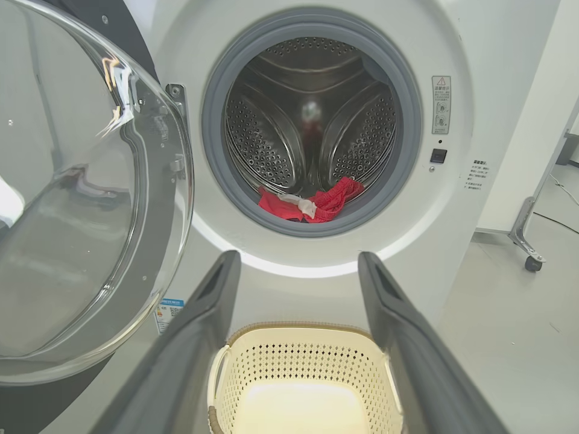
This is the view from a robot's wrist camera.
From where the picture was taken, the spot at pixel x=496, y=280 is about 0.963m away.
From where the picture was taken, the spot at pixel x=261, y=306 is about 0.584m away.
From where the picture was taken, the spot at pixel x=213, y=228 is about 0.537m away.
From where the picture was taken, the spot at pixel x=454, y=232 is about 0.486m away.
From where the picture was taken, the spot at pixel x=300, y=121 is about 0.744m away.
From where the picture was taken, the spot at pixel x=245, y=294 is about 0.568m away.
